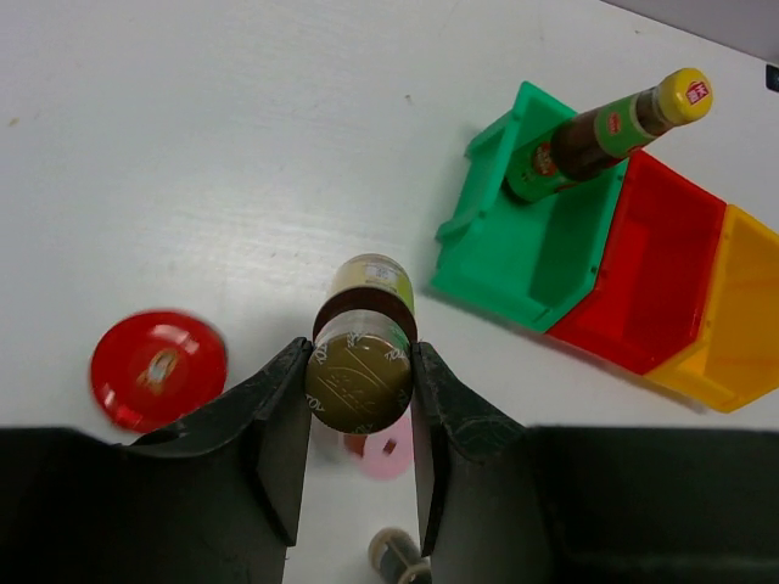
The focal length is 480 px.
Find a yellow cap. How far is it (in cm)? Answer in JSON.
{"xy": [685, 94], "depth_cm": 29.1}
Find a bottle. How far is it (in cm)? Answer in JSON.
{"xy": [566, 157], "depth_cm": 37.7}
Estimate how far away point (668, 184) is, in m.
0.442
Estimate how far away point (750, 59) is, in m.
0.597
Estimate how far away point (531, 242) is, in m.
0.473
